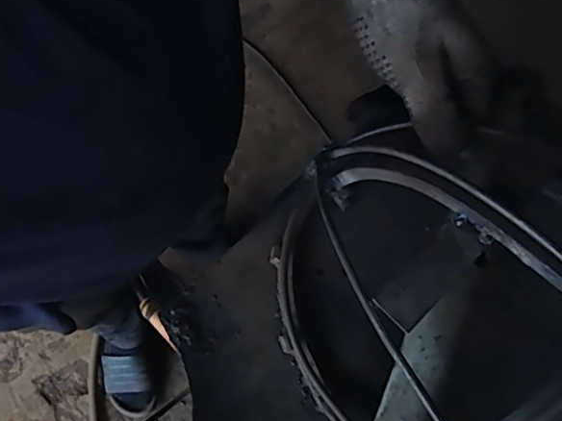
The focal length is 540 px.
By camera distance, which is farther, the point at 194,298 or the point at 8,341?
the point at 8,341

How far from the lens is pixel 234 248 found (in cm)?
37.7

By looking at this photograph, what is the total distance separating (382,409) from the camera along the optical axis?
300mm

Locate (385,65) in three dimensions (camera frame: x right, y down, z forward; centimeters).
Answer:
(6.1, -8.5, 33.0)

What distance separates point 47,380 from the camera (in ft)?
3.66

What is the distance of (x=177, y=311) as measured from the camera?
0.35 meters

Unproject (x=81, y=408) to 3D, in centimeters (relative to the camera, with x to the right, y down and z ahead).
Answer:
(-42.0, 41.6, 110.3)

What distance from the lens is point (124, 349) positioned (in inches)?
42.66

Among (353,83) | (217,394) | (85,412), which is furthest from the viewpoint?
(353,83)

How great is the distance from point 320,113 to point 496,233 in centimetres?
110.9

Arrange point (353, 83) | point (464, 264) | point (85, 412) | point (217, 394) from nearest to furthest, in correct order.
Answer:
point (464, 264), point (217, 394), point (85, 412), point (353, 83)

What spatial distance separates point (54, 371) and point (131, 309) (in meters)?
0.28

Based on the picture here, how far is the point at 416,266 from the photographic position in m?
0.30

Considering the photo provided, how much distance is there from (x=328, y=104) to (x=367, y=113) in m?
1.03

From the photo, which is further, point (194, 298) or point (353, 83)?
point (353, 83)

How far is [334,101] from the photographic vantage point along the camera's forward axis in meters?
1.38

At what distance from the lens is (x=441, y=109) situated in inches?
12.72

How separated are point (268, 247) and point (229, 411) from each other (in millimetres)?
113

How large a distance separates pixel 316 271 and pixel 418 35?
165mm

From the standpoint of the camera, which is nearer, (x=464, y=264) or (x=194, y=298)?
(x=464, y=264)

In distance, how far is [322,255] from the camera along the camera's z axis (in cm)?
38.6

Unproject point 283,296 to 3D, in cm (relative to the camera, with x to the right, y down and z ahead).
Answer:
(0.2, 6.0, 37.1)

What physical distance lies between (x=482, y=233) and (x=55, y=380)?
3.497 ft
